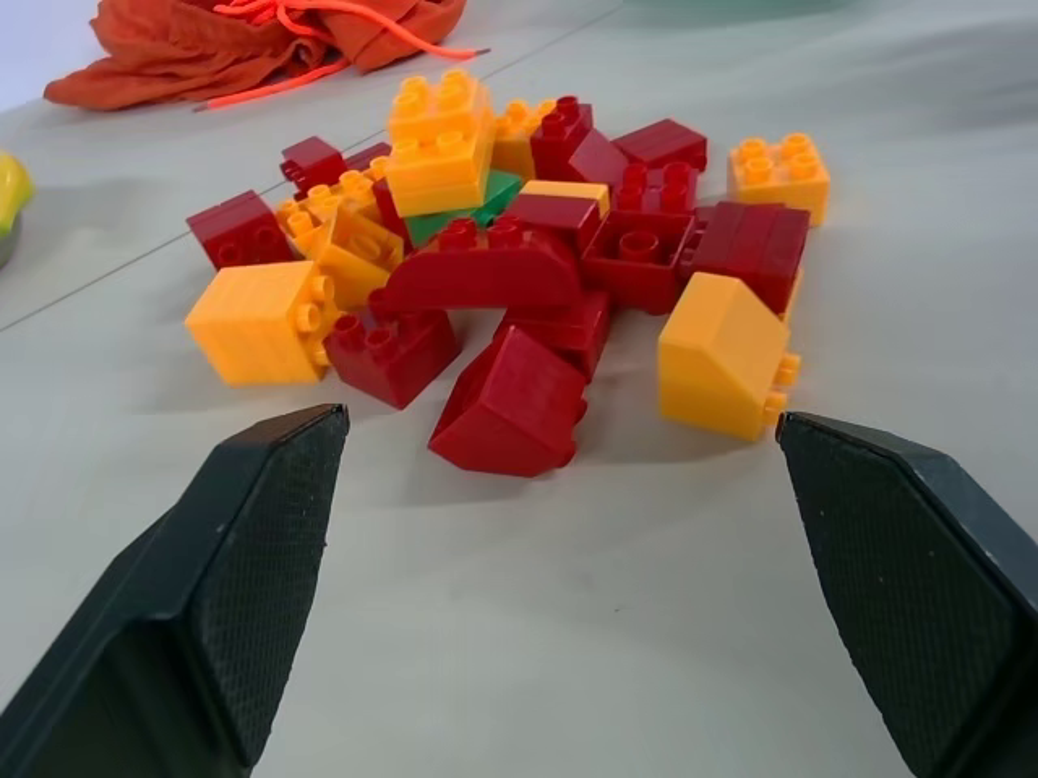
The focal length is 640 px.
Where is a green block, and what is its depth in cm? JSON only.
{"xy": [419, 227], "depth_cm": 23.8}
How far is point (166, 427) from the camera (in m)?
0.212
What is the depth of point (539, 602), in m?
0.142
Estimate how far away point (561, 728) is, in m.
0.120
